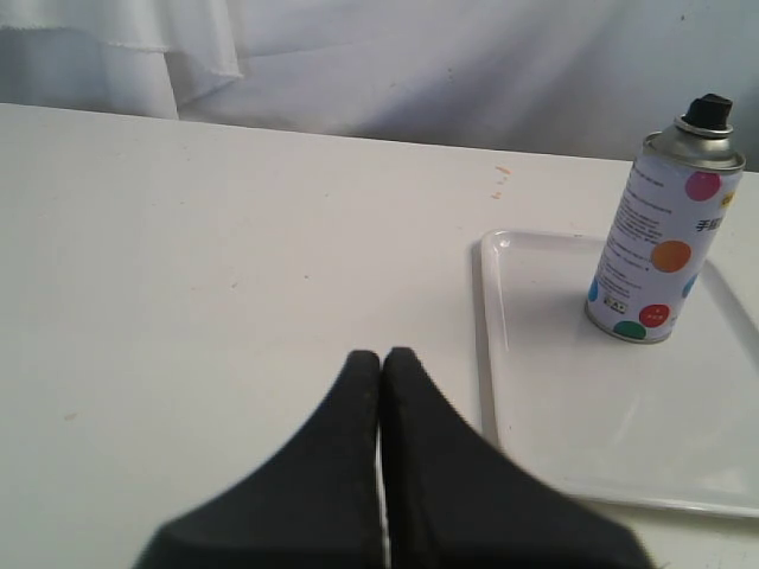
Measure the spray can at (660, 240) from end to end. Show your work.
Real size ≈ 16.2 cm
Edges: (624, 339), (714, 95)
Size in pixels = sqrt((714 - 624)^2 + (339 - 95)^2) = 260 px
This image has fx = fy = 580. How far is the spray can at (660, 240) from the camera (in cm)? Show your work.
Distance from the camera = focal length * real size / size in pixels = 580 * 16.2 / 260 = 36.1 cm
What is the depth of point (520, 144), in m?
0.819
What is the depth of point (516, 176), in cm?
60.6
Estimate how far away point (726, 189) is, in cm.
33.4
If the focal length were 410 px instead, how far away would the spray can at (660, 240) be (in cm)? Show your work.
Distance from the camera = focal length * real size / size in pixels = 410 * 16.2 / 260 = 25.5 cm
